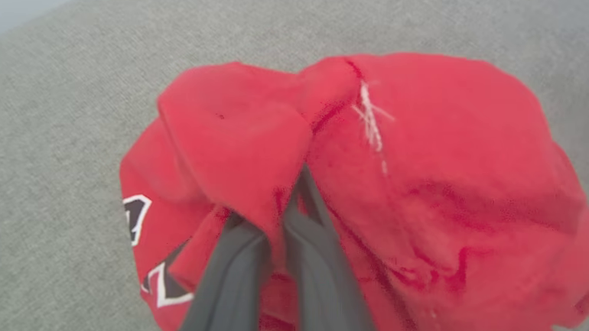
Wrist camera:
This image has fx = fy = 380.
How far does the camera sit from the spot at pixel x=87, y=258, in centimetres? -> 18.3 centimetres
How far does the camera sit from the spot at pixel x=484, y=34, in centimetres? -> 27.4 centimetres
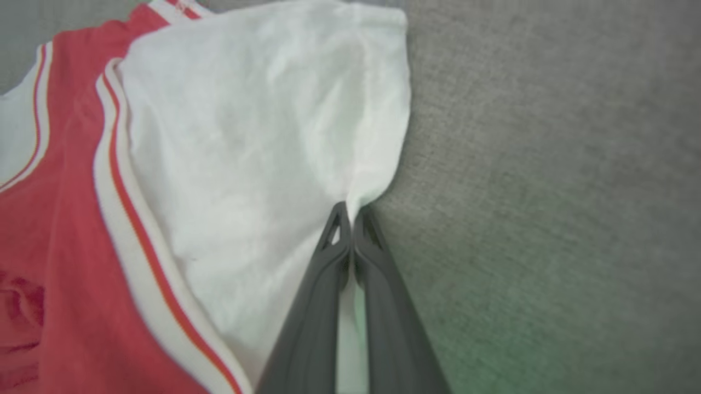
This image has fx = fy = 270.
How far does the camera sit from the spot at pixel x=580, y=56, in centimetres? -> 8.3 centimetres
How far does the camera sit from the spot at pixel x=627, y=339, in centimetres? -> 7.5 centimetres
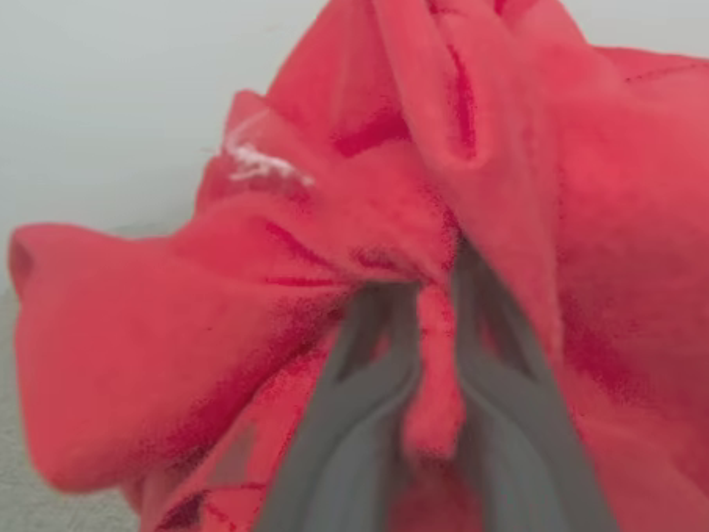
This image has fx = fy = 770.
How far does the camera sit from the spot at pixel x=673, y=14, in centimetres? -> 42.6 centimetres
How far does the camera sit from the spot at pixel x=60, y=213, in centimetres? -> 70.1 centimetres
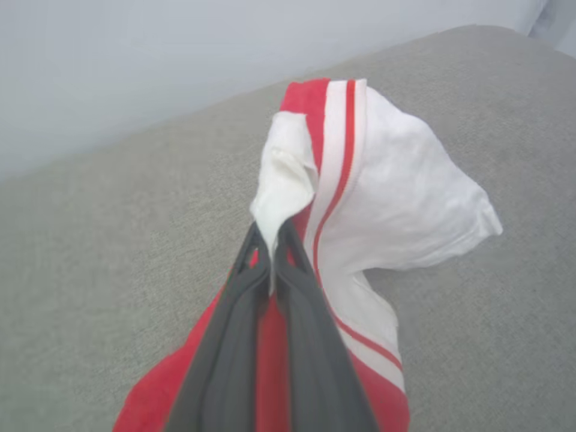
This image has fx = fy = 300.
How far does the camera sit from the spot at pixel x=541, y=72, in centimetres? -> 39.5 centimetres
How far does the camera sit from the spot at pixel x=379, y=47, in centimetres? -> 61.9 centimetres
